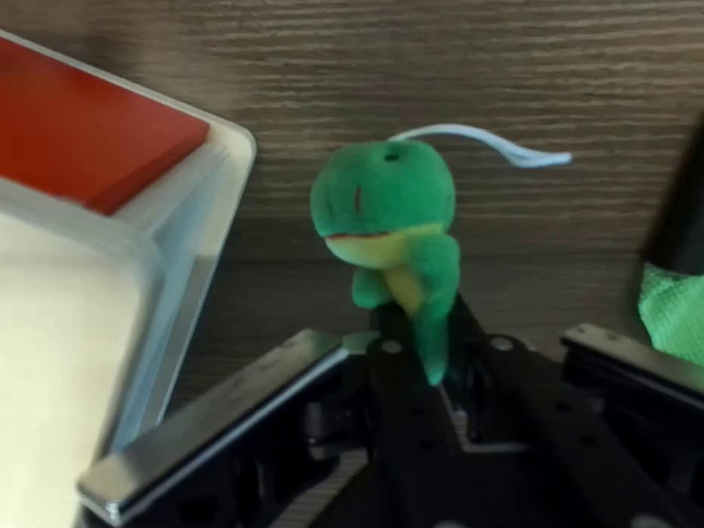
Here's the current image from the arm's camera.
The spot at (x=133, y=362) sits 9 cm from the camera.
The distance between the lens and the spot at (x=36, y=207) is 8 cm.
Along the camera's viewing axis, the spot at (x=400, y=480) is 8 cm out.
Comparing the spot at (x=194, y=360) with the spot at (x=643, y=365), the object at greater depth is the spot at (x=194, y=360).
